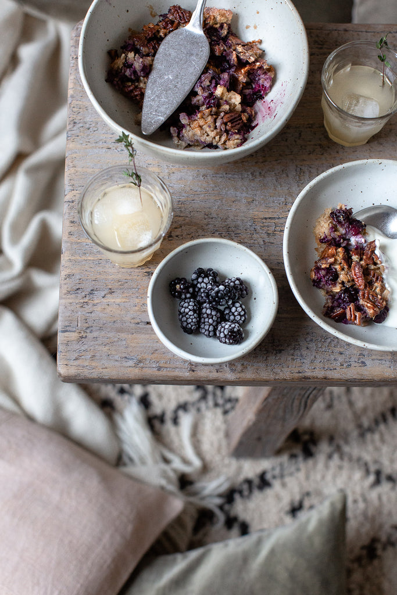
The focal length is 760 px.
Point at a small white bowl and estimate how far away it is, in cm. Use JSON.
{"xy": [226, 268], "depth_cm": 67.2}
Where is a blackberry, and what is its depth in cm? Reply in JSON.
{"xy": [189, 315], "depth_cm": 64.2}
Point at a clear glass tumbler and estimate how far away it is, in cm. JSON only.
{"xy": [125, 214], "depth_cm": 66.1}
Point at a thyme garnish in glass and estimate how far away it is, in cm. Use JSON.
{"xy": [131, 160], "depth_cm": 63.5}
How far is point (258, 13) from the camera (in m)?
0.678
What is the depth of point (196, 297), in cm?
65.4
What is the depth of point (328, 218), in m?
0.671
